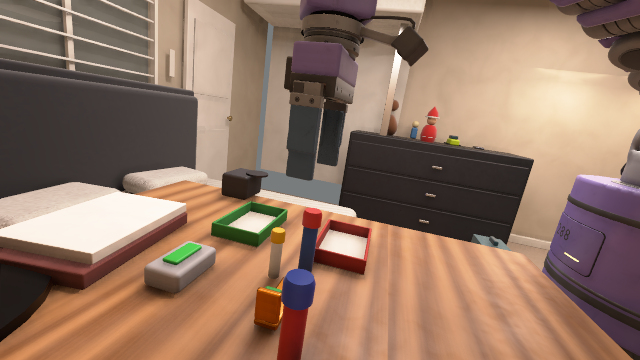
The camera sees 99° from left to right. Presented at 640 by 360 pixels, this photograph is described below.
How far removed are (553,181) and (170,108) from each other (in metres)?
3.958

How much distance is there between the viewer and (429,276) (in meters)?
0.453

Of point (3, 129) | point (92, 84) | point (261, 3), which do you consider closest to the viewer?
point (3, 129)

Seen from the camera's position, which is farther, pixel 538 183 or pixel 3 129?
pixel 538 183

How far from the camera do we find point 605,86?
2.863 metres

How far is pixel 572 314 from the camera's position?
1.329ft

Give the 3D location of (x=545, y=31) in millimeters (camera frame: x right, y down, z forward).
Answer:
(2372, -1562, 2893)

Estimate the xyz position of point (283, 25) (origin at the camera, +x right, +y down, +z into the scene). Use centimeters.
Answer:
(-45.6, -192.9, 343.4)

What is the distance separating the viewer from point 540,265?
2.820 metres

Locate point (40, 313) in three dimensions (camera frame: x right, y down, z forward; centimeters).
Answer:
(-28.1, 13.4, 27.7)

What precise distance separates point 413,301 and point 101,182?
185.7 centimetres

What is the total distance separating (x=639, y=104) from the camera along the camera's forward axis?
2826 mm

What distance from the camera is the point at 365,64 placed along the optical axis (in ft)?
11.019

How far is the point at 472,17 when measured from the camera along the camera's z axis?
3022 millimetres

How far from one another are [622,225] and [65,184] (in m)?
1.955

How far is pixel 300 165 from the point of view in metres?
0.280

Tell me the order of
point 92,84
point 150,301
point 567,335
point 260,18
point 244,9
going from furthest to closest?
point 260,18 > point 244,9 > point 92,84 > point 567,335 > point 150,301

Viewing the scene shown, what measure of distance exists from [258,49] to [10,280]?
12.069 ft

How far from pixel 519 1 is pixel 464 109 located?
46.34 inches

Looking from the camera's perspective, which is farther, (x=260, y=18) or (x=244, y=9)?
(x=260, y=18)

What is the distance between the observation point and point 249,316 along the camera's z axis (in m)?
0.312

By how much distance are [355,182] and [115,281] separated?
2821 millimetres

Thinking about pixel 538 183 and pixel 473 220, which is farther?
pixel 538 183
